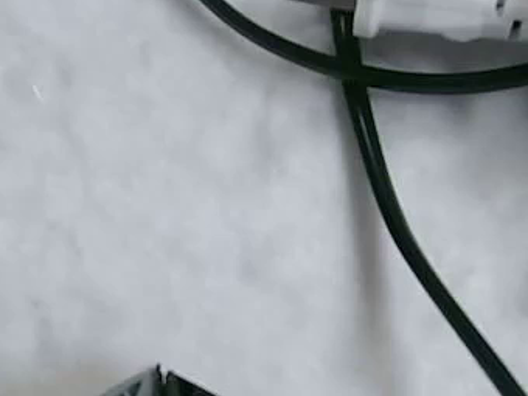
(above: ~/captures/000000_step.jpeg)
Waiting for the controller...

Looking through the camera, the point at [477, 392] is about 5.3 inches away.
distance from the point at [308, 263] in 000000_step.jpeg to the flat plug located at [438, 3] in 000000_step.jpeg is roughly 2.1 inches
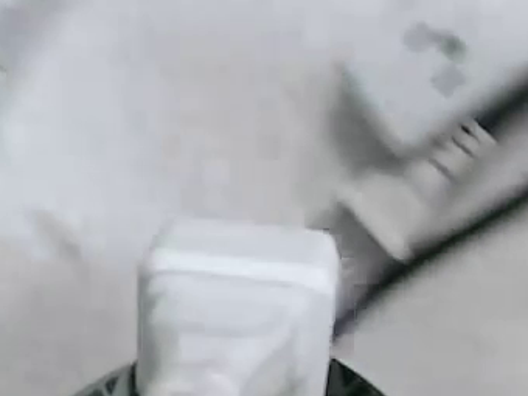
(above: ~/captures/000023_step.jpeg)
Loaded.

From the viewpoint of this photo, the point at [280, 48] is 7.9 inches away.
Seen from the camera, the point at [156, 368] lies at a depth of 4.0 inches.
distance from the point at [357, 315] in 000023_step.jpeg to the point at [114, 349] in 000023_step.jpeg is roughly 2.9 inches
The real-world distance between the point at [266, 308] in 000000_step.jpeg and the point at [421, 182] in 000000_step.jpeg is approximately 1.6 inches.
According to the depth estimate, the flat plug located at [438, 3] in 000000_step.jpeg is 5.2 inches from the camera.
